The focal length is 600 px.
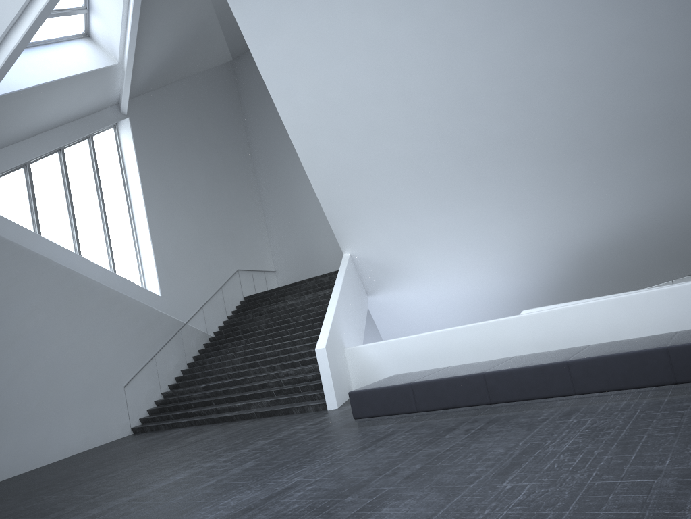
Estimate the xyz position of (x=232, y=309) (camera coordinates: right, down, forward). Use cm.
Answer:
(-424, 188, 2243)

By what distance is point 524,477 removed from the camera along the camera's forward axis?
511 cm

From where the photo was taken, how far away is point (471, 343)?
40.4 ft

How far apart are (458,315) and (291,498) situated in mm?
13414

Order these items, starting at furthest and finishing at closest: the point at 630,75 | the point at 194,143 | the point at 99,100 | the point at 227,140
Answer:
the point at 227,140, the point at 194,143, the point at 99,100, the point at 630,75

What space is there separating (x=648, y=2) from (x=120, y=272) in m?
15.1

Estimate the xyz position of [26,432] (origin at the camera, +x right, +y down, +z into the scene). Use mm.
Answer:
(-6913, 3753, 12974)

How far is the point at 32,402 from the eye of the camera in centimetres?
1328

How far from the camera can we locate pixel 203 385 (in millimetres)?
16428

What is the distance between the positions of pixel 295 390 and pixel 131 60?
379 inches

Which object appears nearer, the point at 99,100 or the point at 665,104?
the point at 665,104

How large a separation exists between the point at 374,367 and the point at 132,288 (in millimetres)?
7954

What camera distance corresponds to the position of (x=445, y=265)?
1680 cm

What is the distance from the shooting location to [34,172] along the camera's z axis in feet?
51.7

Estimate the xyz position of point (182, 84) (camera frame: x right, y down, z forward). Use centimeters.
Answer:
(-624, -668, 2293)

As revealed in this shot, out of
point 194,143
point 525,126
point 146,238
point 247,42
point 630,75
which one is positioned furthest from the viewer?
point 194,143

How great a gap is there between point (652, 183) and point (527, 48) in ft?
12.8

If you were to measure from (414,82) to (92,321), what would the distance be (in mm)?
10154

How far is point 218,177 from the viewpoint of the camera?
2391 cm

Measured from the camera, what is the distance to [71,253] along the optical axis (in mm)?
15474

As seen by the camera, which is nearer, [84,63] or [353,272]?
[84,63]

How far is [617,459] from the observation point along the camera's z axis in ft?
16.6

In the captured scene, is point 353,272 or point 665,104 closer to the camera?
point 665,104
